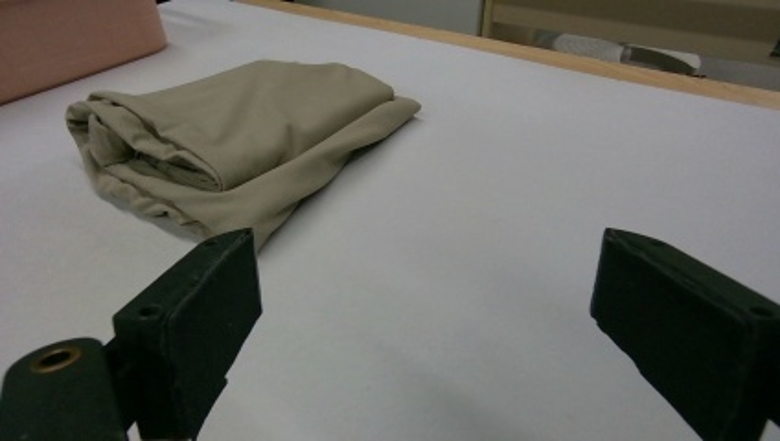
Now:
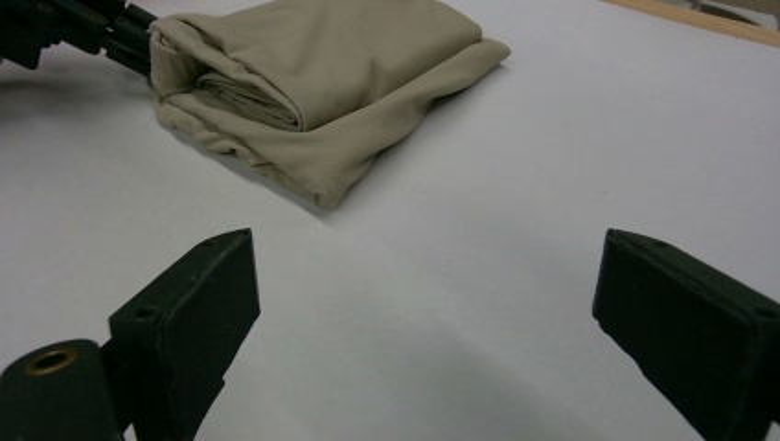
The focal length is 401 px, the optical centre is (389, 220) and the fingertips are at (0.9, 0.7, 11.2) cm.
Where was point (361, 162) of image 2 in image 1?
[279, 213]
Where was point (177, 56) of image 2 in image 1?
[112, 132]
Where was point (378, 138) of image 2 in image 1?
[292, 192]
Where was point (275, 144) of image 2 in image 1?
[199, 204]
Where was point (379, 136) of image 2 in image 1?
[294, 190]
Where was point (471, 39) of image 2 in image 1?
[383, 98]
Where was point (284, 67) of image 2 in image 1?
[209, 138]
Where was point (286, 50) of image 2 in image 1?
[213, 123]
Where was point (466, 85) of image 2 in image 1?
[379, 138]
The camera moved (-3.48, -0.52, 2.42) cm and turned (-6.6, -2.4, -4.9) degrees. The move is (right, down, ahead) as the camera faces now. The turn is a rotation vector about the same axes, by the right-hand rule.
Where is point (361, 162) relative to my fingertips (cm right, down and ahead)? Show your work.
Same point in image 1: (279, 213)
Lens distortion: small
Corrected for the turn = (279, 213) rotated by (6.6, 2.4, 4.9) degrees = (299, 158)
Disparity in x = 299 − 361 = -62 px
Pixels from centre = 299 − 389 = -90 px
Depth = (focal length × move right − pixels from centre × move ahead) ÷ disparity = (401 × (-3.48) − (-90) × 2.42) ÷ (-62) = (-1395.48 − (-217.8)) ÷ (-62) = -1177.68 ÷ (-62) = 19.0 cm
Right of the camera = (x − centre x) × depth ÷ focal length = (361 − 389) × 19.0 ÷ 401 = -1.3 cm
Down from the camera = (y − centre y) × depth ÷ focal length = (162 − 220) × 19.0 ÷ 401 = -2.7 cm
Offset = (right, down, depth) − fingertips = (-1.3, -2.7, 19.0) − (0.9, 0.7, 11.2) = (-2.2, -3.4, 7.8) cm
Would the fingertips close on that exact spot? no
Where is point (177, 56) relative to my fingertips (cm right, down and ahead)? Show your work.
Same point in image 1: (112, 132)
Lens distortion: small
Corrected for the turn = (112, 132) rotated by (6.6, 2.4, 4.9) degrees = (137, 62)
Disparity in x = 137 − 177 = -40 px
Pixels from centre = 137 − 389 = -252 px
Depth = (focal length × move right − pixels from centre × move ahead) ÷ disparity = (401 × (-3.48) − (-252) × 2.42) ÷ (-40) = (-1395.48 − (-609.84)) ÷ (-40) = -785.64 ÷ (-40) = 19.6 cm
Right of the camera ≈ -10.5 cm
Down from the camera ≈ -8.1 cm
Offset = (right, down, depth) − fingertips = (-10.5, -8.1, 19.6) − (0.9, 0.7, 11.2) = (-11.4, -8.8, 8.4) cm
Would the fingertips close on that exact spot? no
